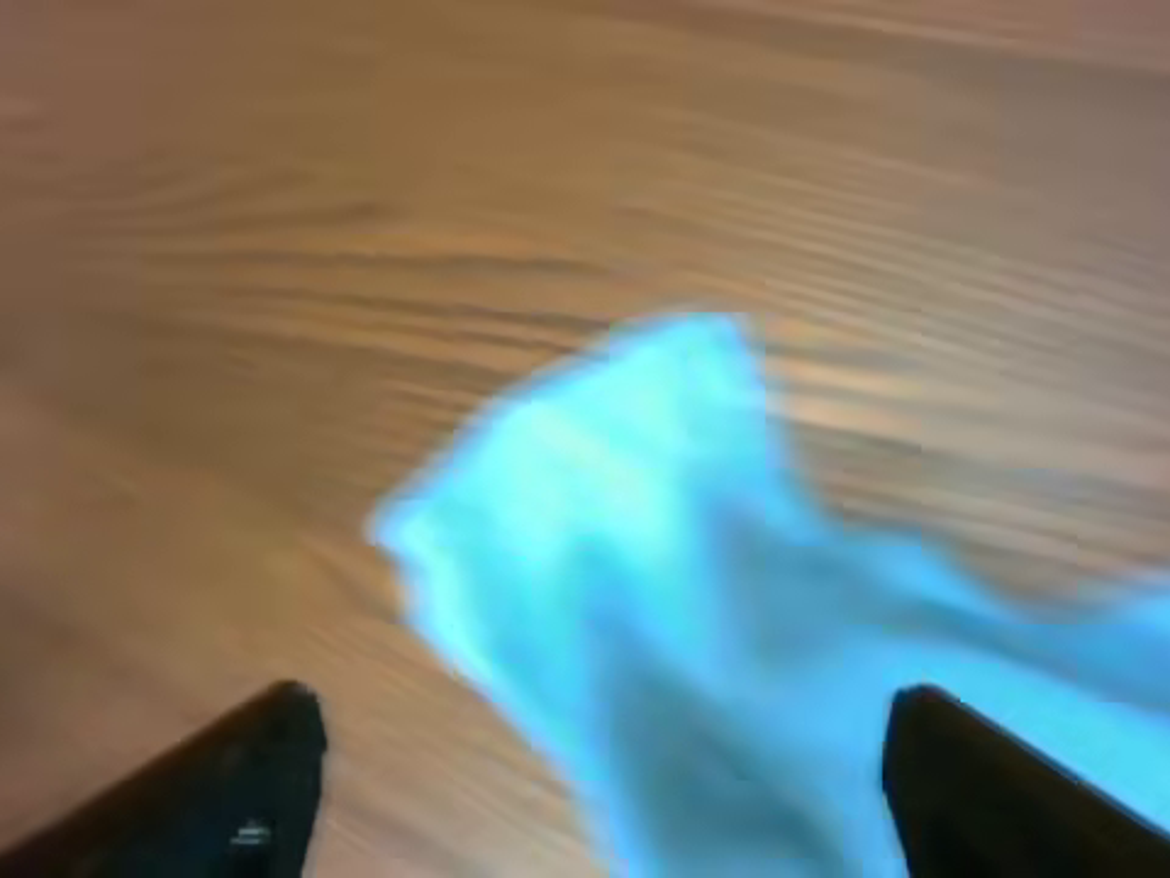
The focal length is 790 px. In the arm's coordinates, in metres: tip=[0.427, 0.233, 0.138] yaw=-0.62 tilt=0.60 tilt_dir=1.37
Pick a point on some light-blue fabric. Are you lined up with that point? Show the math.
Light-blue fabric: pixel (688, 625)
Spot straight below the gripper: (736, 608)
Gap right in the image ≈ -0.014 m
Gap up in the image ≈ -0.005 m
Image right, in the arm's axes = (cos(yaw), sin(yaw)) = (cos(-0.62), sin(-0.62)) = (0.814, -0.581)
Image up, in the arm's axes = (-sin(yaw), cos(yaw)) = (0.581, 0.814)
Move = gap right × image right + gap up × image up = -0.014 × (0.814, -0.581) + (-0.005) × (0.581, 0.814) = (-0.014, 0.004) m
New position = tip + move = (0.427, 0.233) + (-0.014, 0.004) = (0.413, 0.237) m
Distance to move = √((-0.014)² + 0.004²) = 0.015 m
Lined up (within 0.02 m)? 0.015 < 0.02, so yes
